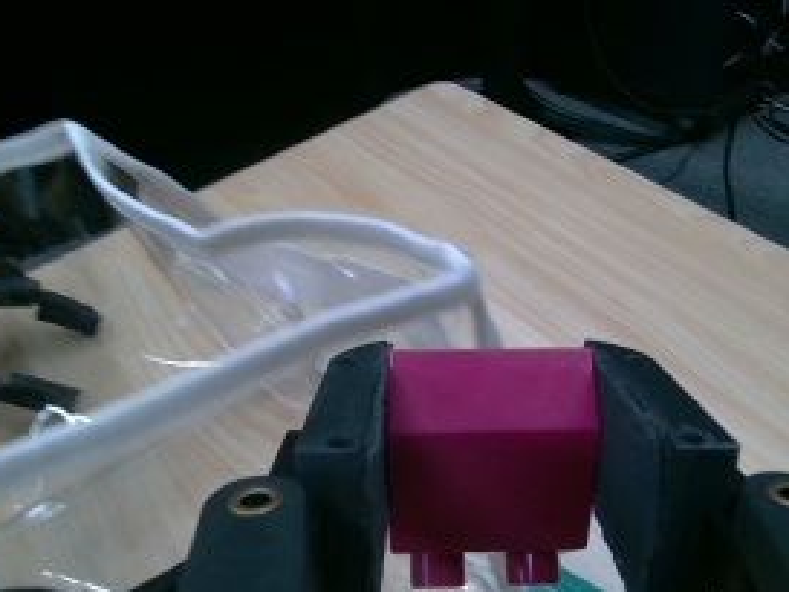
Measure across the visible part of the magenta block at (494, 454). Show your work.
True size ~ 2.9 cm
Endpoints: (494, 350), (494, 550)
Size in pixels = 550 - 350 = 200 px
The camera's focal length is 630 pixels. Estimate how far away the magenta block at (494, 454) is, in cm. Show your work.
Depth = focal length * true size / size in pixels = 630 * 2.9 / 200 = 9.1 cm
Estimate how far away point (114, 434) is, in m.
0.136
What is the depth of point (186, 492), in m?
0.356
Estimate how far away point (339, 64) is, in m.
1.502
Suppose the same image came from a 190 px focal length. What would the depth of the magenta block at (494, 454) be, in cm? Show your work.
Depth = focal length * true size / size in pixels = 190 * 2.9 / 200 = 2.8 cm
